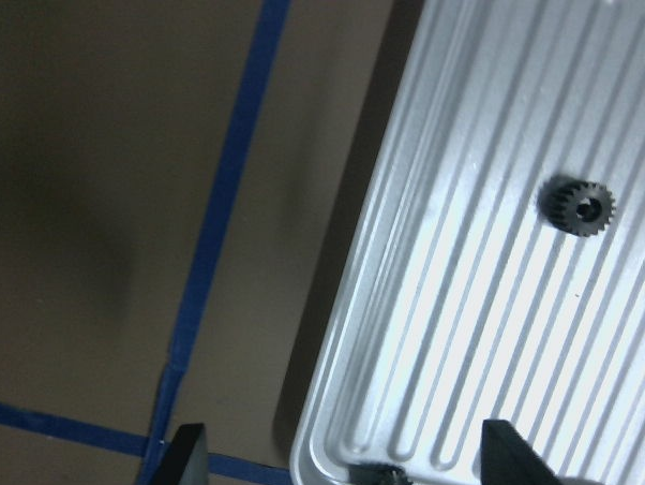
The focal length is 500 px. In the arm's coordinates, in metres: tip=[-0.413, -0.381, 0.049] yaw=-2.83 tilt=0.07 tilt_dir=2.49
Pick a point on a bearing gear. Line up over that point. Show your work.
Bearing gear: pixel (579, 206)
Where the gripper would land: (328, 380)
Error right in the picture ~ 0.100 m
Error up in the picture ~ 0.071 m
Picture right, in the arm's axes = (cos(yaw), sin(yaw)) = (cos(-2.83), sin(-2.83)) = (-0.952, -0.307)
Picture up, in the arm's axes = (-sin(yaw), cos(yaw)) = (0.307, -0.952)
Move = error right * picture right + error up * picture up = 0.100 * (-0.952, -0.307) + 0.071 * (0.307, -0.952) = (-0.073, -0.098) m
Goal = tip + move = (-0.413, -0.381) + (-0.073, -0.098) = (-0.486, -0.479) m
Length of the move = sqrt((-0.073)**2 + (-0.098)**2) = 0.122 m
Lined up already (within 0.02 m)? 0.122 >= 0.02, so no
